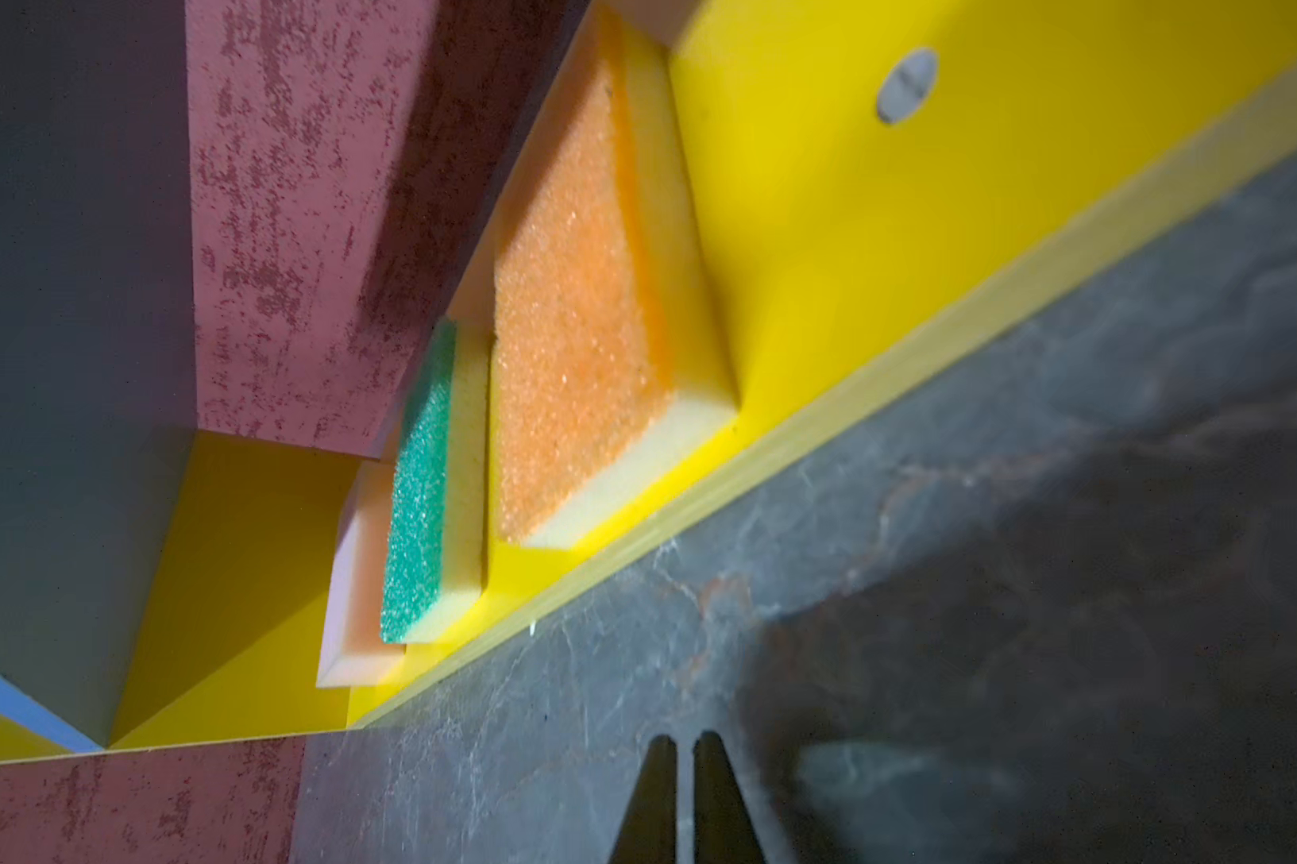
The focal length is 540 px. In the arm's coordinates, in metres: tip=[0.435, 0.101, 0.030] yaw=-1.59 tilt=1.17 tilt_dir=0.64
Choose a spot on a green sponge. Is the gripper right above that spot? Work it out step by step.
Green sponge: pixel (434, 563)
Going straight down, the gripper lands at: (733, 755)
Offset right in the picture ~ -0.117 m
Offset up in the picture ~ 0.048 m
Picture right, in the arm's axes = (cos(yaw), sin(yaw)) = (cos(-1.59), sin(-1.59)) = (-0.019, -1.000)
Picture up, in the arm's axes = (-sin(yaw), cos(yaw)) = (1.000, -0.019)
Move = offset right * picture right + offset up * picture up = -0.117 * (-0.019, -1.000) + 0.048 * (1.000, -0.019) = (0.050, 0.116) m
Goal = tip + move = (0.435, 0.101) + (0.050, 0.116) = (0.485, 0.217) m
Length of the move = sqrt(0.050**2 + 0.116**2) = 0.126 m
Lined up (within 0.02 m)? 0.126 >= 0.02, so no
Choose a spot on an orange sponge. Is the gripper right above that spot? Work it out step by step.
Orange sponge: pixel (609, 368)
Going straight down, the gripper lands at: (733, 755)
Offset right in the picture ~ 0.008 m, ignoring height (the point only appears left of the landing spot because of the viewpoint)
Offset up in the picture ~ 0.065 m
Picture right, in the arm's axes = (cos(yaw), sin(yaw)) = (cos(-1.59), sin(-1.59)) = (-0.019, -1.000)
Picture up, in the arm's axes = (-sin(yaw), cos(yaw)) = (1.000, -0.019)
Move = offset right * picture right + offset up * picture up = 0.008 * (-0.019, -1.000) + 0.065 * (1.000, -0.019) = (0.065, -0.009) m
Goal = tip + move = (0.435, 0.101) + (0.065, -0.009) = (0.500, 0.092) m
Length of the move = sqrt(0.065**2 + (-0.009)**2) = 0.066 m
Lined up (within 0.02 m)? 0.066 >= 0.02, so no
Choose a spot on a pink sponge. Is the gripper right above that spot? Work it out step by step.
Pink sponge: pixel (360, 659)
Going straight down, the gripper lands at: (733, 755)
Offset right in the picture ~ -0.228 m
Offset up in the picture ~ 0.020 m
Picture right, in the arm's axes = (cos(yaw), sin(yaw)) = (cos(-1.59), sin(-1.59)) = (-0.019, -1.000)
Picture up, in the arm's axes = (-sin(yaw), cos(yaw)) = (1.000, -0.019)
Move = offset right * picture right + offset up * picture up = -0.228 * (-0.019, -1.000) + 0.020 * (1.000, -0.019) = (0.024, 0.228) m
Goal = tip + move = (0.435, 0.101) + (0.024, 0.228) = (0.459, 0.329) m
Length of the move = sqrt(0.024**2 + 0.228**2) = 0.229 m
Lined up (within 0.02 m)? 0.229 >= 0.02, so no
